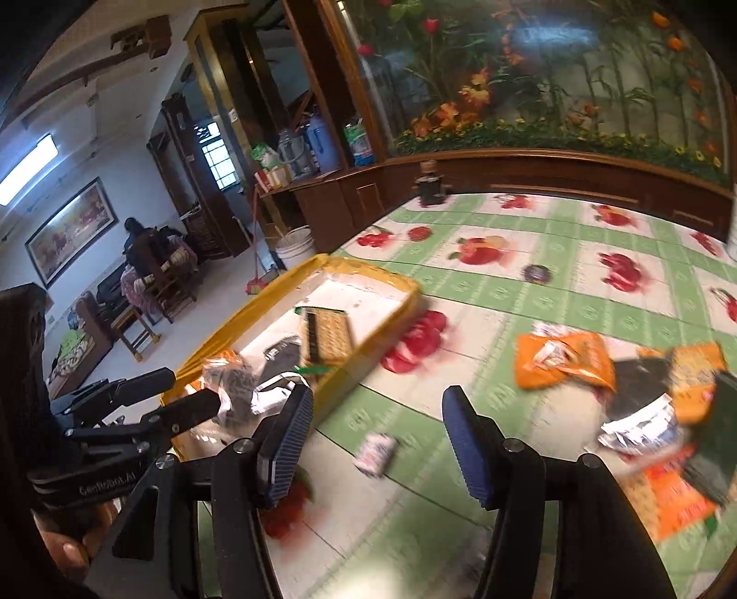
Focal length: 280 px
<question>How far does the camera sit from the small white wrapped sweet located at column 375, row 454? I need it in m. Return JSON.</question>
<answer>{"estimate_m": 0.18}</answer>
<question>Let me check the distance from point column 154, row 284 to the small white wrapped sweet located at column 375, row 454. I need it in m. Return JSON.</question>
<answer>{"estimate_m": 3.23}</answer>
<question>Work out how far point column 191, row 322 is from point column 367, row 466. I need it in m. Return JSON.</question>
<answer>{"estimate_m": 2.81}</answer>
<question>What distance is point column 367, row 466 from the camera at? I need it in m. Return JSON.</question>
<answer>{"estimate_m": 0.18}</answer>
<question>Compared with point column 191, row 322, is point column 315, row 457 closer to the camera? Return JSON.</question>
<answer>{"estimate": true}</answer>
